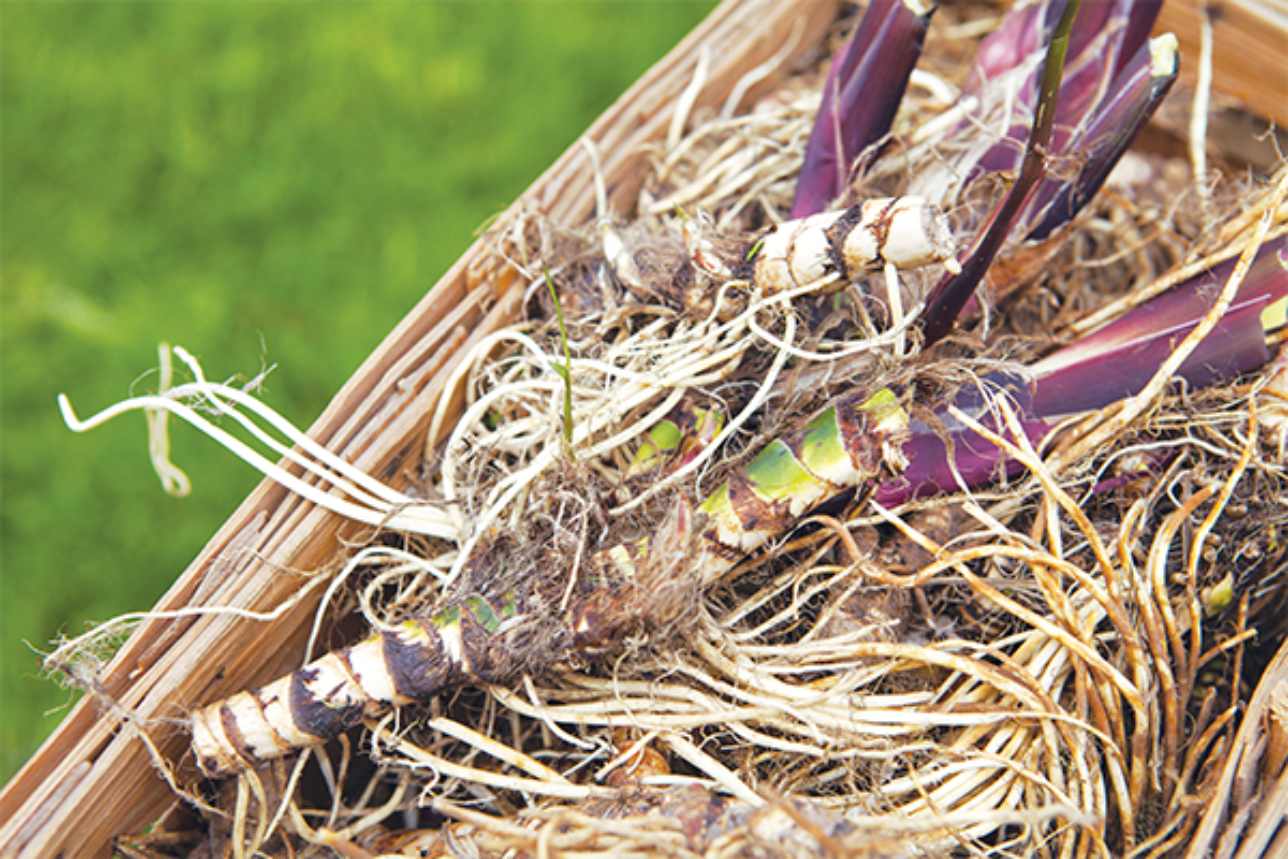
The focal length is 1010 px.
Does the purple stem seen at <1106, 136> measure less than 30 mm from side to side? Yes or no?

yes

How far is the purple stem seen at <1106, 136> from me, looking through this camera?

301 mm

